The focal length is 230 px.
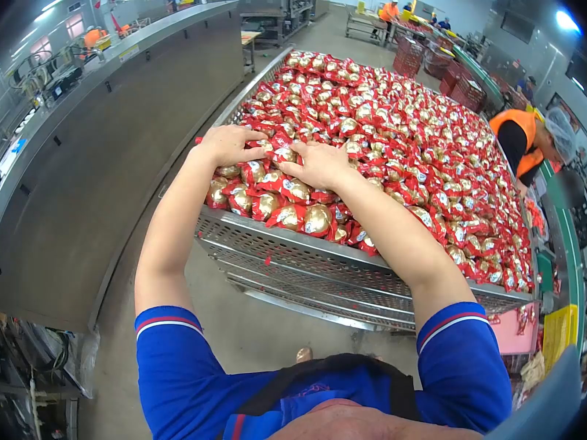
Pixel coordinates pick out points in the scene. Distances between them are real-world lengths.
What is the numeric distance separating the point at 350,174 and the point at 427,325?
0.790 feet

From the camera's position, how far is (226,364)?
116.8 cm

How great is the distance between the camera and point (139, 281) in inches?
9.80

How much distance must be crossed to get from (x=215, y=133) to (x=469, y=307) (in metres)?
0.458

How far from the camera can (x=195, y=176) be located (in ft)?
1.023

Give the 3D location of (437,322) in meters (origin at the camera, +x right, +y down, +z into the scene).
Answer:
(0.160, 0.112, 0.194)

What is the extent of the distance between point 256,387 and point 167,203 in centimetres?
27.3

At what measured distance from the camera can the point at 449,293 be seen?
218 mm

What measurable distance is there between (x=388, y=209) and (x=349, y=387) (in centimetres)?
24.1

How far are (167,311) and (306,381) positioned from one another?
20.3 centimetres

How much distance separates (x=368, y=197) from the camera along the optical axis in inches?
12.04

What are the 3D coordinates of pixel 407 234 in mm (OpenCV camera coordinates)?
(149, 19, 271)

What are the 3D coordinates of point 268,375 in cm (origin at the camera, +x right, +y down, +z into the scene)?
(-3.4, 21.8, 26.3)

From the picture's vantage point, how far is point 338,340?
1.308 metres

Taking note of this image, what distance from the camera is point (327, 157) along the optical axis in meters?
0.355

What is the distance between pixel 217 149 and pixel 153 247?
18.7 centimetres

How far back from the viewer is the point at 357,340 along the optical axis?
4.306 ft

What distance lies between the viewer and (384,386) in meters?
0.209
